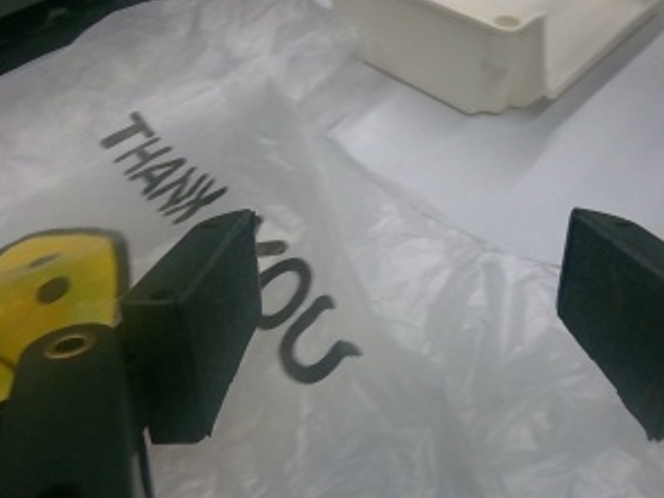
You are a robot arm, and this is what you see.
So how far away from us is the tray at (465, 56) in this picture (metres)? 0.322 metres
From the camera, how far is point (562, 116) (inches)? 13.8 inches
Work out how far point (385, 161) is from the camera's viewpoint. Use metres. 0.338 metres
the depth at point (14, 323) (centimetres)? 18.7 centimetres
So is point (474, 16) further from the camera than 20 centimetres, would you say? yes
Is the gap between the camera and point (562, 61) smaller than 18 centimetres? no
